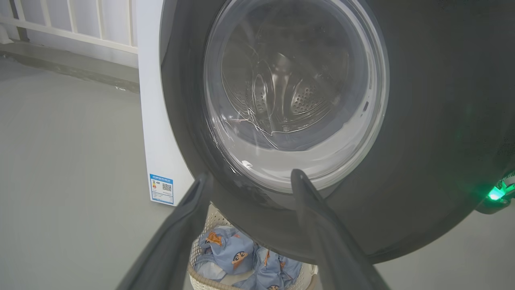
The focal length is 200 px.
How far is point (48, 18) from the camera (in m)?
1.141
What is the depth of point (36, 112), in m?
0.854
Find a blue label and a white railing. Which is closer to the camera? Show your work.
Blue label: at (161, 189), depth ≈ 57.8 cm
White railing: at (73, 32), depth ≈ 117.8 cm
Comparison: 57.8 < 117.8
Closer to the camera: blue label
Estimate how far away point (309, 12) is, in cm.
34.6
